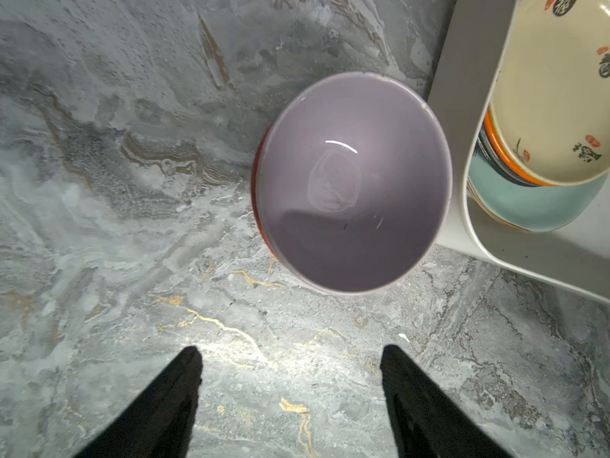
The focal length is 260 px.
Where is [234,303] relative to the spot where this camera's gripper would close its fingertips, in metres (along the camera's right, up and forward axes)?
(-0.053, -0.011, 0.114)

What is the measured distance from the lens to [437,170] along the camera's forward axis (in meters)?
0.16

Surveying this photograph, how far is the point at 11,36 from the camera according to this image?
153 mm

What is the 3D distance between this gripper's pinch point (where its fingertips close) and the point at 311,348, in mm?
147

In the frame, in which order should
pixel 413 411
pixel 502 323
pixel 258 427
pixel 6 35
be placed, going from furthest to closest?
1. pixel 502 323
2. pixel 258 427
3. pixel 6 35
4. pixel 413 411

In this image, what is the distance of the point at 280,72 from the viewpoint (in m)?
0.20

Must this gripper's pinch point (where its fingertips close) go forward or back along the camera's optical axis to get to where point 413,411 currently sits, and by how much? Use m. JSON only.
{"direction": "back", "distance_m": 0.019}

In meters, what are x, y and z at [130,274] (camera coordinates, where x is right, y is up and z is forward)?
(-0.130, -0.031, 0.187)

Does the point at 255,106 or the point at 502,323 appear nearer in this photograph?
the point at 255,106

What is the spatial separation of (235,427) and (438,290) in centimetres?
21.9

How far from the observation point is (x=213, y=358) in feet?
0.69

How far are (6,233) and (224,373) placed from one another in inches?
7.05

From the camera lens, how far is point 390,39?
0.23 metres

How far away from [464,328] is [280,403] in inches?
7.82

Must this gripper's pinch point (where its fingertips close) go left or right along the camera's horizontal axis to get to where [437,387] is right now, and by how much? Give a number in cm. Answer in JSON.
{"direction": "right", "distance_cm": 4.2}

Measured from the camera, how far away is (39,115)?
0.16 metres

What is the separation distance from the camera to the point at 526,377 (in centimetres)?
30.9

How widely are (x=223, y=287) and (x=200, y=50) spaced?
0.17m

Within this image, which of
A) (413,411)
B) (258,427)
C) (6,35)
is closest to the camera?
(413,411)

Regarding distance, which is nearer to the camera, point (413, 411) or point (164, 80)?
point (413, 411)

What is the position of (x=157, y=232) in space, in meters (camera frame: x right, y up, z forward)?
(-0.112, -0.002, 0.189)

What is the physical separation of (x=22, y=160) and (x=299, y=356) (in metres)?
0.24

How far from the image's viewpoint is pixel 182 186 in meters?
0.19

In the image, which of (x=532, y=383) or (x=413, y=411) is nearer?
(x=413, y=411)

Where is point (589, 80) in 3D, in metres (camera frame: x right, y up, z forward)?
(0.249, 0.122, 0.230)

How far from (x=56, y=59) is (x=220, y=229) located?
15.3 centimetres

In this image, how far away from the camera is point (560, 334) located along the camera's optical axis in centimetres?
31.9
